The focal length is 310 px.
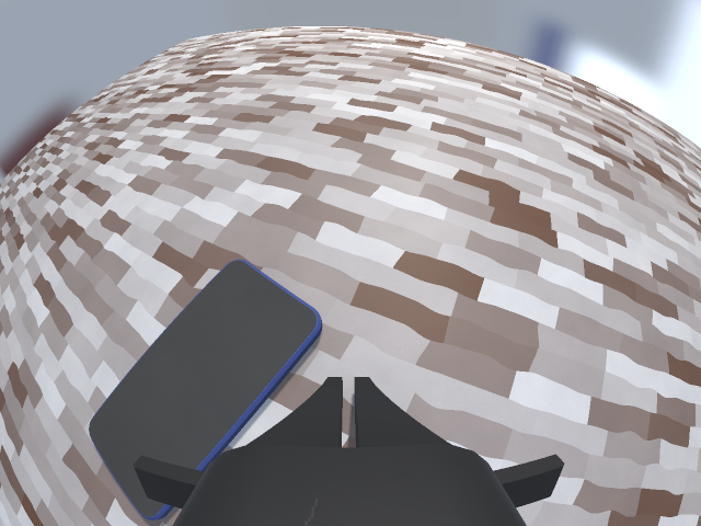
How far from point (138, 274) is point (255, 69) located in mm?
359

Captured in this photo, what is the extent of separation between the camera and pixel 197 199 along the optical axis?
21.7 cm

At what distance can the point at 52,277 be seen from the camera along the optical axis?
18.3 centimetres

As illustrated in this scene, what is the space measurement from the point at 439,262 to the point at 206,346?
13.6cm

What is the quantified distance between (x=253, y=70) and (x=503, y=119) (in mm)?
350

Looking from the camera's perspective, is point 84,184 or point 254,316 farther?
point 84,184

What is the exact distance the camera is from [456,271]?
16.9cm

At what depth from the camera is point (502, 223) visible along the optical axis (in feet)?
0.616

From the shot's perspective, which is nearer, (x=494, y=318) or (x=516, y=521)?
(x=516, y=521)

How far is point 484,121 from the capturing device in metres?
0.264

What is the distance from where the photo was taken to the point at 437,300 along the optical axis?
15.9 centimetres

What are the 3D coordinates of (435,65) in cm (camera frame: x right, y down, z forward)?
(11.8, -27.6, 35.7)

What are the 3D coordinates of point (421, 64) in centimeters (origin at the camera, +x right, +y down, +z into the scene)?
(9.8, -27.6, 35.8)

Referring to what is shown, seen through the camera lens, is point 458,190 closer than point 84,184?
Yes

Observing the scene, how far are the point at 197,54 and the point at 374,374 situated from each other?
0.724 metres

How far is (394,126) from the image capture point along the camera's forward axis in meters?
0.257

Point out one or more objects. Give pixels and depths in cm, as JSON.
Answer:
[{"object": "phone", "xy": [203, 377], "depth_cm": 13.2}]

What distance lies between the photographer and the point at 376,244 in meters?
0.182
